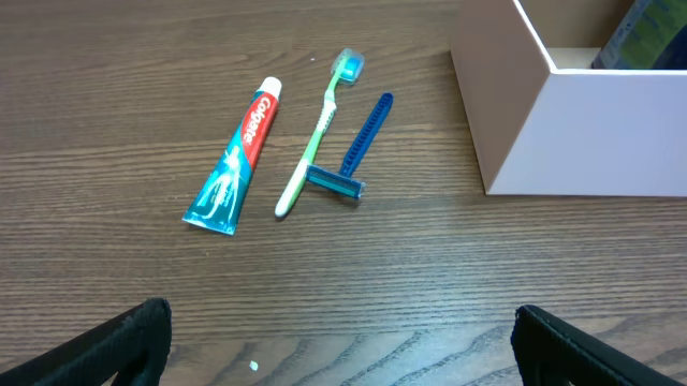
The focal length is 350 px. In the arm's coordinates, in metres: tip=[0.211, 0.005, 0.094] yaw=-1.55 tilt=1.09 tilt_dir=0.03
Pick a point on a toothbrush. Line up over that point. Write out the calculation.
Toothbrush: pixel (347, 68)
Going straight down, the gripper lands at: (346, 379)
Gap right in the image ≈ -0.001 m
Gap up in the image ≈ 0.259 m
Image right, in the arm's axes = (cos(yaw), sin(yaw)) = (cos(-1.55), sin(-1.55)) = (0.021, -1.000)
Image up, in the arm's axes = (-sin(yaw), cos(yaw)) = (1.000, 0.021)
Move = gap right · image right + gap up · image up = -0.001 · (0.021, -1.000) + 0.259 · (1.000, 0.021) = (0.259, 0.006) m
Goal = tip + move = (0.211, 0.005) + (0.259, 0.006) = (0.470, 0.011) m
Length of the move = √(0.259² + 0.006²) = 0.259 m
Lined up to begin with (within 0.02 m)? 0.259 ≥ 0.02, so no
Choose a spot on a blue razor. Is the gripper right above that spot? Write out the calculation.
Blue razor: pixel (337, 181)
Going straight down, the gripper lands at: (346, 379)
Gap right in the image ≈ -0.007 m
Gap up in the image ≈ 0.120 m
Image right, in the arm's axes = (cos(yaw), sin(yaw)) = (cos(-1.55), sin(-1.55)) = (0.021, -1.000)
Image up, in the arm's axes = (-sin(yaw), cos(yaw)) = (1.000, 0.021)
Move = gap right · image right + gap up · image up = -0.007 · (0.021, -1.000) + 0.120 · (1.000, 0.021) = (0.120, 0.010) m
Goal = tip + move = (0.211, 0.005) + (0.120, 0.010) = (0.331, 0.015) m
Length of the move = √(0.120² + 0.010²) = 0.120 m
Lined up (within 0.02 m)? 0.120 ≥ 0.02, so no
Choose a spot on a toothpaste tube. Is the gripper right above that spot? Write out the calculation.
Toothpaste tube: pixel (213, 212)
Going straight down, the gripper lands at: (346, 379)
Gap right in the image ≈ -0.090 m
Gap up in the image ≈ 0.098 m
Image right, in the arm's axes = (cos(yaw), sin(yaw)) = (cos(-1.55), sin(-1.55)) = (0.021, -1.000)
Image up, in the arm's axes = (-sin(yaw), cos(yaw)) = (1.000, 0.021)
Move = gap right · image right + gap up · image up = -0.090 · (0.021, -1.000) + 0.098 · (1.000, 0.021) = (0.096, 0.092) m
Goal = tip + move = (0.211, 0.005) + (0.096, 0.092) = (0.307, 0.097) m
Length of the move = √(0.096² + 0.092²) = 0.133 m
Lined up (within 0.02 m)? 0.133 ≥ 0.02, so no
